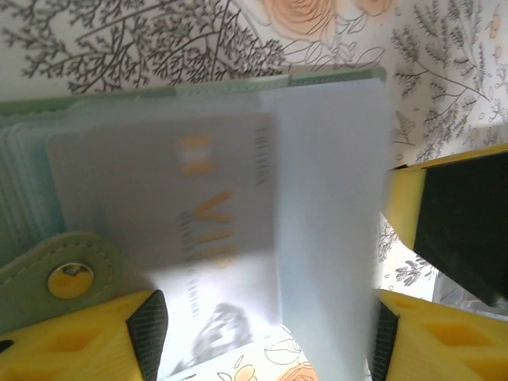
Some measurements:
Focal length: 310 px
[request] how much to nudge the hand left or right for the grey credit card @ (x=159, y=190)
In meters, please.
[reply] 0.031 meters left
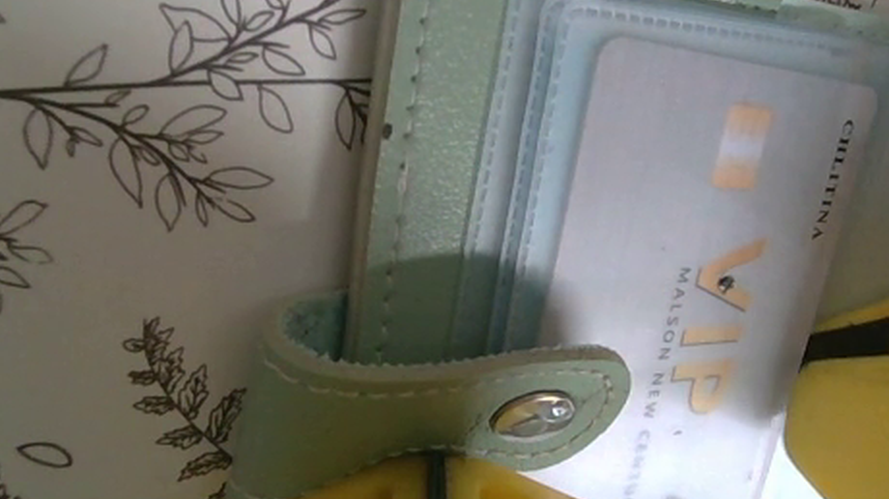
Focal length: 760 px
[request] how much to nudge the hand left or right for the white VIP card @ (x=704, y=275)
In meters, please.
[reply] 0.036 meters right
